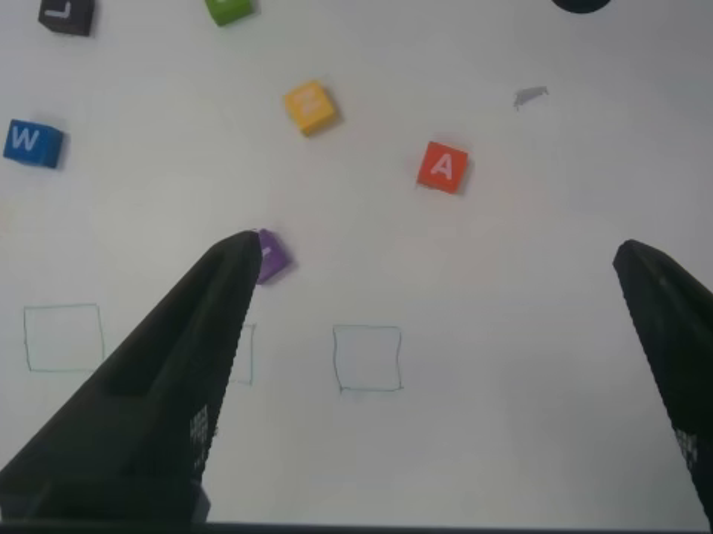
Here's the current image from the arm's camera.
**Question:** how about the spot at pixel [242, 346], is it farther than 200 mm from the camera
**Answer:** Yes

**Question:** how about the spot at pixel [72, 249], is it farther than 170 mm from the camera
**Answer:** Yes

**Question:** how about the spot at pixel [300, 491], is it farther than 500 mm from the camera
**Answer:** No

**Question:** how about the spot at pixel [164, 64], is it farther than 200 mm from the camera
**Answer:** Yes

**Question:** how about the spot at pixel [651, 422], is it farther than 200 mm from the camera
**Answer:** Yes

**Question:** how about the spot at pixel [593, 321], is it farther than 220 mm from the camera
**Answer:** Yes

